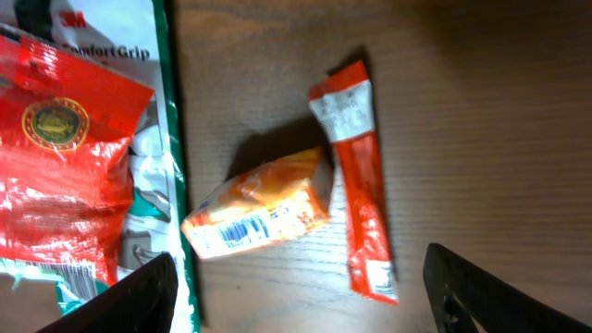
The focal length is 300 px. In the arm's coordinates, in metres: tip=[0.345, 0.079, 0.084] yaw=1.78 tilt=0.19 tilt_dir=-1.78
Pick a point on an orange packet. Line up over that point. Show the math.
Orange packet: at (265, 207)
Going straight down, the gripper lands at: (309, 211)
Error right in the picture: about -0.021 m
Error up in the picture: about -0.001 m
Picture right, in the arm's axes = (cos(yaw), sin(yaw)) = (cos(1.78), sin(1.78)) = (-0.208, 0.978)
Picture up, in the arm's axes = (-sin(yaw), cos(yaw)) = (-0.978, -0.208)
Move = error right * picture right + error up * picture up = -0.021 * (-0.208, 0.978) + (-0.001) * (-0.978, -0.208) = (0.005, -0.020) m
Target = tip + move = (0.345, 0.079) + (0.005, -0.020) = (0.350, 0.059) m
Distance to move = sqrt(0.005^2 + (-0.020)^2) = 0.021 m
Lined up before the move (within 0.02 m)? 0.021 >= 0.02, so no
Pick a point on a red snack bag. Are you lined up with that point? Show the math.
Red snack bag: at (339, 98)
Going straight down, the gripper lands at: (309, 211)
Error right in the picture: about 0.010 m
Error up in the picture: about 0.045 m
Picture right, in the arm's axes = (cos(yaw), sin(yaw)) = (cos(1.78), sin(1.78)) = (-0.208, 0.978)
Picture up, in the arm's axes = (-sin(yaw), cos(yaw)) = (-0.978, -0.208)
Move = error right * picture right + error up * picture up = 0.010 * (-0.208, 0.978) + 0.045 * (-0.978, -0.208) = (-0.046, 0.000) m
Target = tip + move = (0.345, 0.079) + (-0.046, 0.000) = (0.299, 0.079) m
Distance to move = sqrt((-0.046)^2 + 0.000^2) = 0.046 m
Lined up (within 0.02 m)? 0.046 >= 0.02, so no
